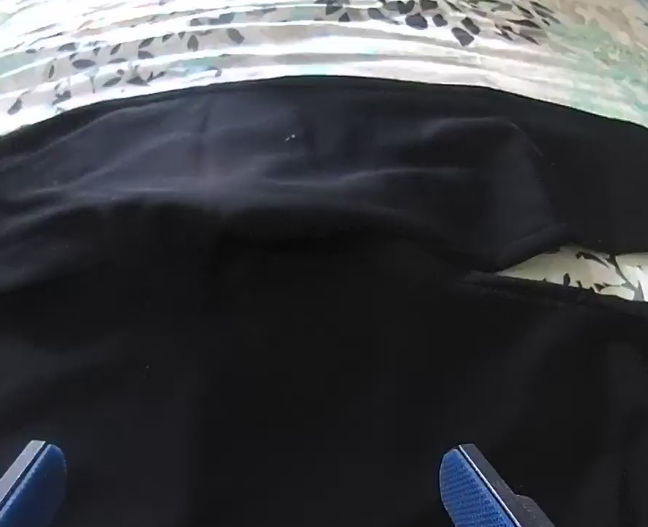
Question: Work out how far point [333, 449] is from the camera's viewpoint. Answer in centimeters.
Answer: 18.6 centimeters

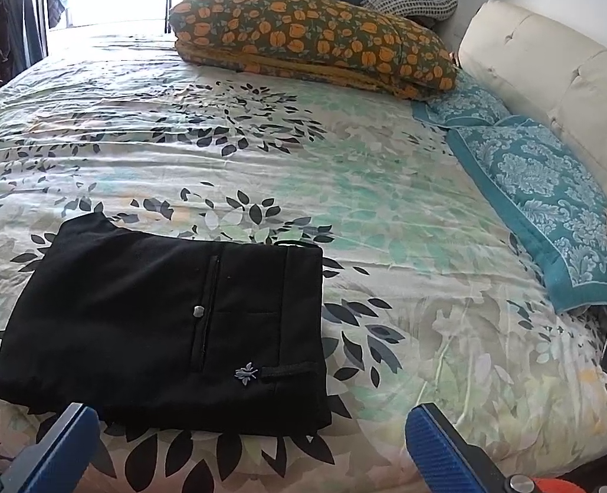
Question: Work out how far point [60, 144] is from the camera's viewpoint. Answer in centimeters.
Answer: 59.4 centimeters

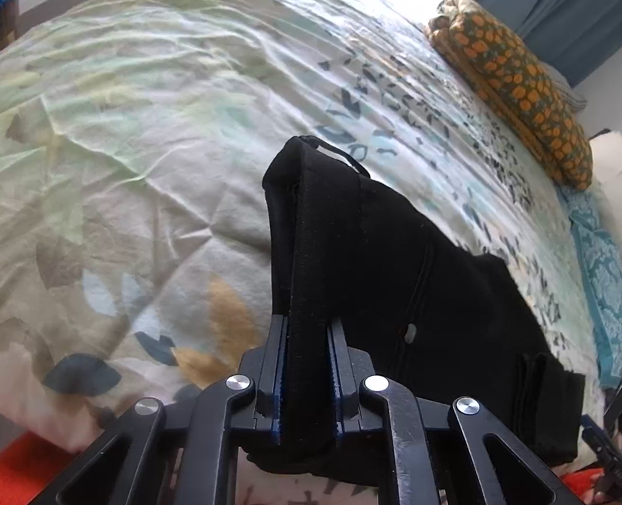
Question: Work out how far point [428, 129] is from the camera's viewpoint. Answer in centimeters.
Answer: 42.9 centimeters

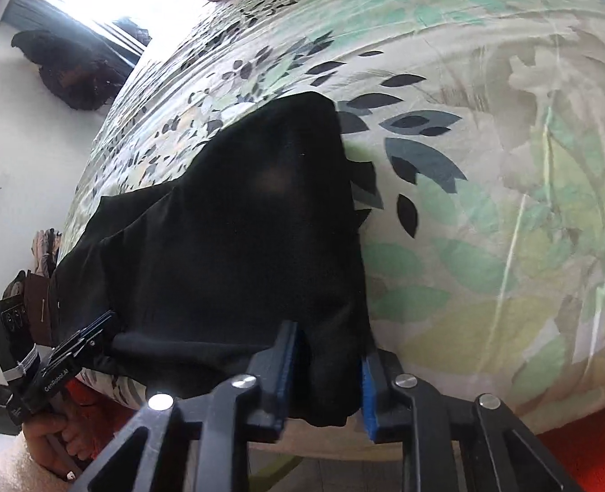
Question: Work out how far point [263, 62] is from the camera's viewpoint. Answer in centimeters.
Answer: 28.9 centimeters

